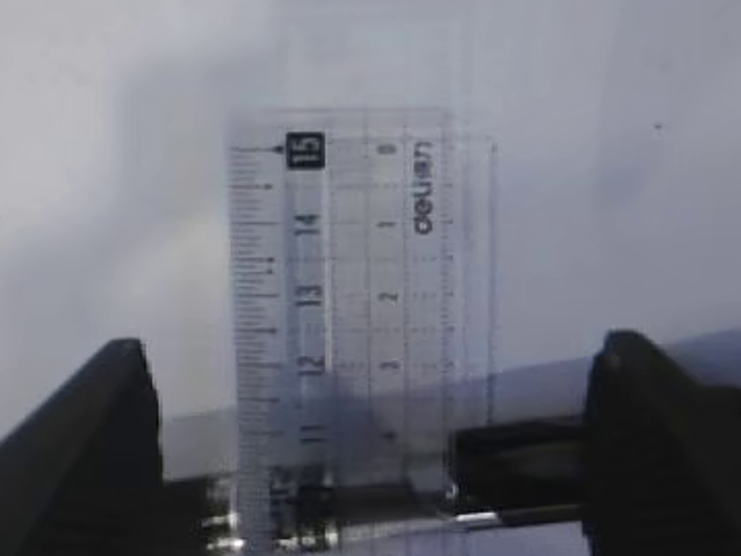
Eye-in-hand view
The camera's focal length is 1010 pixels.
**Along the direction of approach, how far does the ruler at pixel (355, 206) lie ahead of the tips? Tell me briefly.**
About 2.7 centimeters.

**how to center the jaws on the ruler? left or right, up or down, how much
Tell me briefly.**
I'd say 0.1 centimeters to the left and 0.7 centimeters up.

